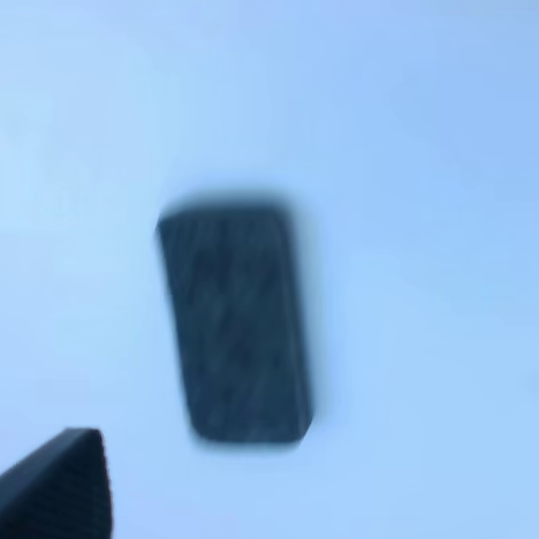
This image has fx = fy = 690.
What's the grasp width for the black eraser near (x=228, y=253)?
2.1 inches
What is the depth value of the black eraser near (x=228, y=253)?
11.3 inches
